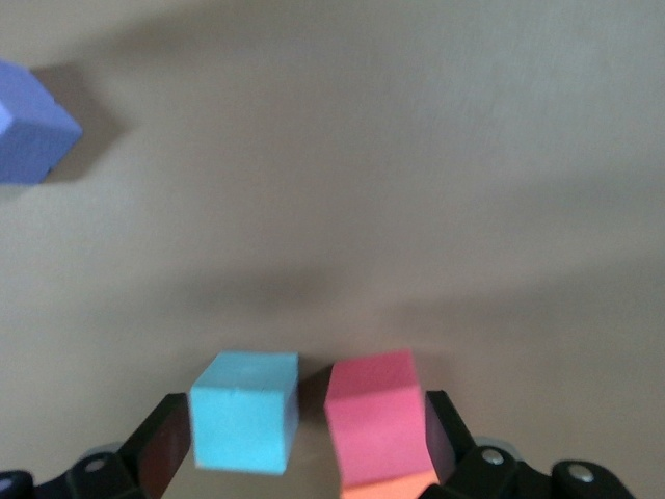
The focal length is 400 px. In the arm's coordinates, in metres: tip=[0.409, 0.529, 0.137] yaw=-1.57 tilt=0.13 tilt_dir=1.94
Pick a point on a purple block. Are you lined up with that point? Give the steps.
Purple block: at (37, 130)
Where the gripper would land: (340, 301)
Gap right in the picture ~ -0.191 m
Gap up in the picture ~ 0.123 m
Picture right, in the arm's axes = (cos(yaw), sin(yaw)) = (cos(-1.57), sin(-1.57)) = (0.001, -1.000)
Picture up, in the arm's axes = (-sin(yaw), cos(yaw)) = (1.000, 0.001)
Move = gap right * picture right + gap up * picture up = -0.191 * (0.001, -1.000) + 0.123 * (1.000, 0.001) = (0.123, 0.191) m
Target = tip + move = (0.409, 0.529) + (0.123, 0.191) = (0.532, 0.720) m
Distance to move = sqrt(0.123**2 + 0.191**2) = 0.227 m
Lined up (within 0.02 m)? 0.227 >= 0.02, so no
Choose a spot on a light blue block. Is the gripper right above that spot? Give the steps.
Light blue block: at (243, 399)
Where the gripper would land: (340, 301)
Gap right in the picture ~ -0.057 m
Gap up in the picture ~ -0.049 m
Picture right, in the arm's axes = (cos(yaw), sin(yaw)) = (cos(-1.57), sin(-1.57)) = (0.001, -1.000)
Picture up, in the arm's axes = (-sin(yaw), cos(yaw)) = (1.000, 0.001)
Move = gap right * picture right + gap up * picture up = -0.057 * (0.001, -1.000) + (-0.049) * (1.000, 0.001) = (-0.049, 0.057) m
Target = tip + move = (0.409, 0.529) + (-0.049, 0.057) = (0.360, 0.586) m
Distance to move = sqrt((-0.049)**2 + 0.057**2) = 0.075 m
Lined up (within 0.02 m)? 0.075 >= 0.02, so no
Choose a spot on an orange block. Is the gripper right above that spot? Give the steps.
Orange block: at (411, 482)
Where the gripper would land: (340, 301)
Gap right in the picture ~ 0.050 m
Gap up in the picture ~ -0.100 m
Picture right, in the arm's axes = (cos(yaw), sin(yaw)) = (cos(-1.57), sin(-1.57)) = (0.001, -1.000)
Picture up, in the arm's axes = (-sin(yaw), cos(yaw)) = (1.000, 0.001)
Move = gap right * picture right + gap up * picture up = 0.050 * (0.001, -1.000) + (-0.100) * (1.000, 0.001) = (-0.100, -0.050) m
Target = tip + move = (0.409, 0.529) + (-0.100, -0.050) = (0.309, 0.479) m
Distance to move = sqrt((-0.100)**2 + (-0.050)**2) = 0.112 m
Lined up (within 0.02 m)? 0.112 >= 0.02, so no
